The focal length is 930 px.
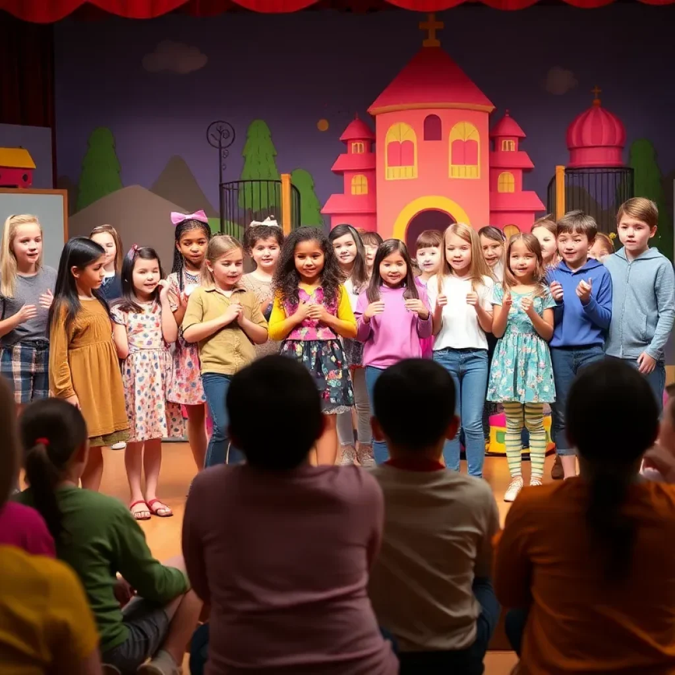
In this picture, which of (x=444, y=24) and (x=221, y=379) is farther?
(x=444, y=24)

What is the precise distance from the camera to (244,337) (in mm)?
4305

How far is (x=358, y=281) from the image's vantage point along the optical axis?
5023 millimetres

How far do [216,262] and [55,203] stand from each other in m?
3.50

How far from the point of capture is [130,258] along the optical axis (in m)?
4.32

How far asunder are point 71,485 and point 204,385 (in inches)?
84.7

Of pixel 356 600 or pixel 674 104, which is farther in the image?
pixel 674 104

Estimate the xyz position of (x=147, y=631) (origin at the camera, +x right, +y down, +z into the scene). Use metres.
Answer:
(-0.44, 0.68, 2.16)

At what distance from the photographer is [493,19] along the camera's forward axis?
26.9 feet

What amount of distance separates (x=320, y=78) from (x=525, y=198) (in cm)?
215

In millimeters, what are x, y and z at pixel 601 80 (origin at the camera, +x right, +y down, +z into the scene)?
(2346, -2281, 8227)

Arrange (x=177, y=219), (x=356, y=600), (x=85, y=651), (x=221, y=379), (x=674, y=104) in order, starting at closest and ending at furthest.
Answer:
(x=85, y=651) < (x=356, y=600) < (x=221, y=379) < (x=177, y=219) < (x=674, y=104)

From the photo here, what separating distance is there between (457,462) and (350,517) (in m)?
2.92

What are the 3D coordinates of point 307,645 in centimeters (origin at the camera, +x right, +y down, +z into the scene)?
(-5, 55, 164)

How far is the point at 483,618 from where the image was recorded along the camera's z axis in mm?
2053

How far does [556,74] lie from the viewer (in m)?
8.25

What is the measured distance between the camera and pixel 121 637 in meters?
2.06

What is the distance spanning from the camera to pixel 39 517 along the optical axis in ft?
5.77

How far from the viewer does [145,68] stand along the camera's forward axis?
335 inches

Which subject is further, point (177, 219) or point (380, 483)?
point (177, 219)

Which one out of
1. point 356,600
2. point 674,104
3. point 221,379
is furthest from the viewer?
point 674,104

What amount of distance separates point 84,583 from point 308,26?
716 cm

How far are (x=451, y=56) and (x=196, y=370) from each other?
494 centimetres
